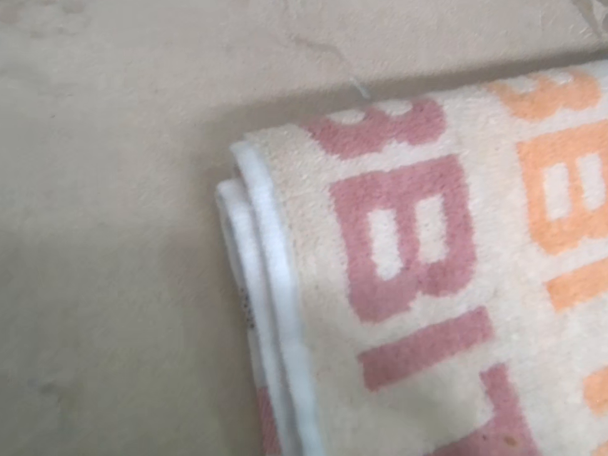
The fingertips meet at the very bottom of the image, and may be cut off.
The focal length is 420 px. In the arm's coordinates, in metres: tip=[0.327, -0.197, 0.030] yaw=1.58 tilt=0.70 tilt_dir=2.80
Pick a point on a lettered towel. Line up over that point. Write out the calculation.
Lettered towel: at (540, 283)
Going straight down, the gripper lands at: (303, 443)
Gap right in the image ~ 0.074 m
Gap up in the image ~ 0.035 m
Image right, in the arm's axes = (cos(yaw), sin(yaw)) = (cos(1.58), sin(1.58)) = (-0.009, 1.000)
Image up, in the arm's axes = (-sin(yaw), cos(yaw)) = (-1.000, -0.009)
Move = gap right * image right + gap up * image up = 0.074 * (-0.009, 1.000) + 0.035 * (-1.000, -0.009) = (-0.036, 0.074) m
Goal = tip + move = (0.327, -0.197) + (-0.036, 0.074) = (0.291, -0.123) m
Distance to move = sqrt((-0.036)**2 + 0.074**2) = 0.082 m
Lined up before the move (within 0.02 m)? 0.082 >= 0.02, so no
